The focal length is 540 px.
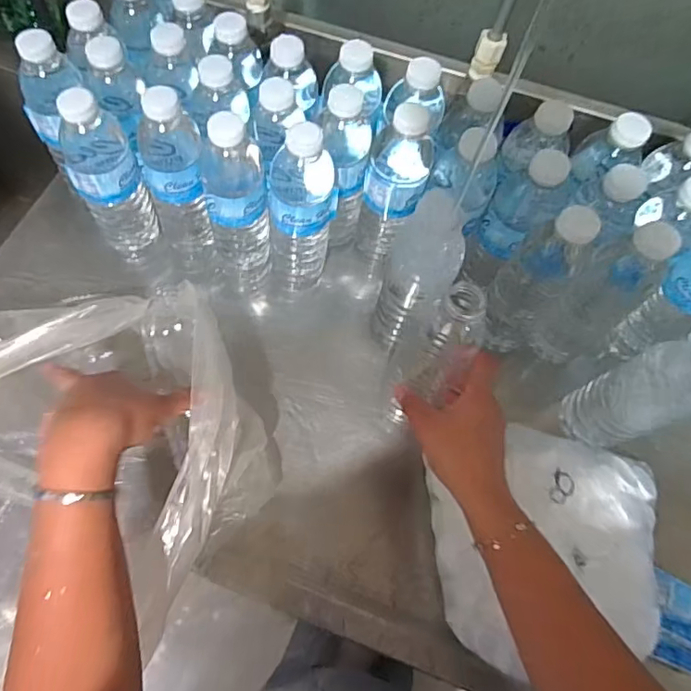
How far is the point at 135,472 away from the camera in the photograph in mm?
522

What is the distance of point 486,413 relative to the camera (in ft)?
1.492

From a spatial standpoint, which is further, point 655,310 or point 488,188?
point 655,310

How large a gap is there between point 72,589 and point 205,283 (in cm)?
35.5

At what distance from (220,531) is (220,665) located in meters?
0.206

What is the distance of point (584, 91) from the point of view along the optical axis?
27.81 inches

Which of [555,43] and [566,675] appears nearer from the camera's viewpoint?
[566,675]

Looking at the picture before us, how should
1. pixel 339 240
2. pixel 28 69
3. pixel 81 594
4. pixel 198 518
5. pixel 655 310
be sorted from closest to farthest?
1. pixel 81 594
2. pixel 198 518
3. pixel 28 69
4. pixel 655 310
5. pixel 339 240

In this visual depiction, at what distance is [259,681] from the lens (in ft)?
1.900

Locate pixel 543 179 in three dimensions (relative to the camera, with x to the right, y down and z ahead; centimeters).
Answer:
(16.7, -14.4, 46.8)

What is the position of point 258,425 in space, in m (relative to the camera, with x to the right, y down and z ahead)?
(-0.083, 0.074, 0.502)

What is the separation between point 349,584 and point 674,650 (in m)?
0.289

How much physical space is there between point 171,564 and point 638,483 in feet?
1.387

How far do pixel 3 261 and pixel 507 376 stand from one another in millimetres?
592

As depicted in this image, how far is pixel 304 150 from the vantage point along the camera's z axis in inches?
17.43

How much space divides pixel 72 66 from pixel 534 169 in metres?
0.448

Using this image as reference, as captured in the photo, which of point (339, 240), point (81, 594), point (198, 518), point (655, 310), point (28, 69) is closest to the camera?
point (81, 594)

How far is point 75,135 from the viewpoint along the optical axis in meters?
0.458

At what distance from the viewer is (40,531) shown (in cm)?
33.4

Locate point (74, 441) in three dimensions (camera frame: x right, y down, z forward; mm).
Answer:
(-180, 63, 346)

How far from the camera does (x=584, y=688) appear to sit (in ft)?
1.139

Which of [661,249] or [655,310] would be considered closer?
[661,249]

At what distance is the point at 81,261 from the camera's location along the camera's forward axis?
660 mm
